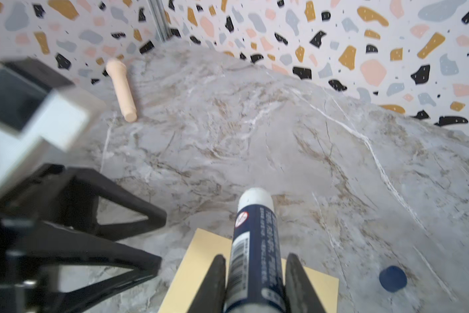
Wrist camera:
Operator: If this photo were flipped top to bottom, would the small dark blue cap at [393, 278] appear to the left or right of the wooden roller?
A. right B. left
Robot: A. right
Operator: If this photo were flipped upside down, would the wooden roller appear below the small dark blue cap at [393, 278]?
A. no B. yes
Robot: B. yes
Operator: Assuming they are the same real size, which would fill more of this camera's frame, the wooden roller or the small dark blue cap at [393, 278]?
A. the wooden roller B. the small dark blue cap
Robot: B. the small dark blue cap
Operator: If image x increased to the left instead, would the x of the wooden roller minus the x of the small dark blue cap at [393, 278] be negative or positive?
A. negative B. positive
Robot: B. positive
Operator: Is it correct to say that the small dark blue cap at [393, 278] sits farther from the camera than the wooden roller?
A. yes B. no
Robot: B. no
